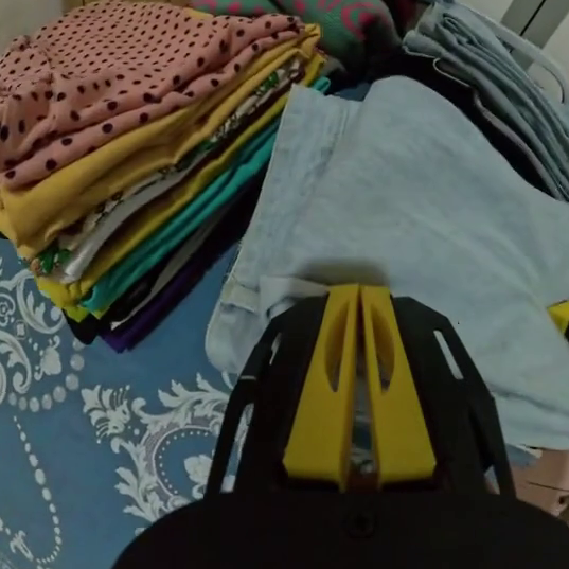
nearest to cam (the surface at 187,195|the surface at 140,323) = The surface at 187,195.
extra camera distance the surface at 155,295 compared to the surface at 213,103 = 10.5 centimetres.
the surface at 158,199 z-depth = 26.3 centimetres.
